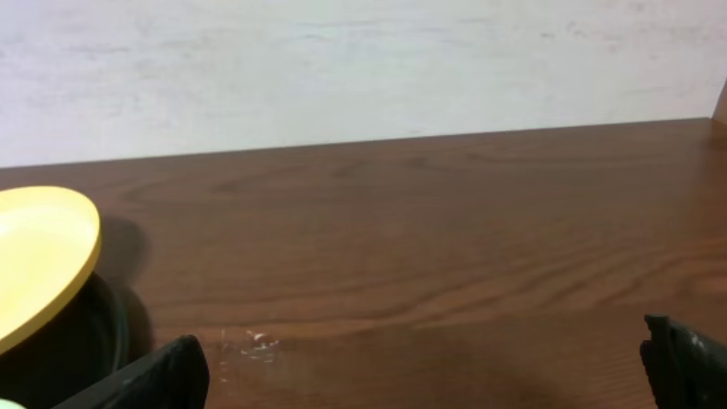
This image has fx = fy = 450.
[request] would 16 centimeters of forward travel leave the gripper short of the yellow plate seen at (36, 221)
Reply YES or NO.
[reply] YES.
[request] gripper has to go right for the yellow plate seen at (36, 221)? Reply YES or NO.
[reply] NO.
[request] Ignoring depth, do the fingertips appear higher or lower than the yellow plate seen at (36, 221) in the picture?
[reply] Lower.
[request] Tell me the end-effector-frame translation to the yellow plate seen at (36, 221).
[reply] Left by 33.2 centimeters, then down by 10.6 centimeters, then forward by 27.1 centimeters.
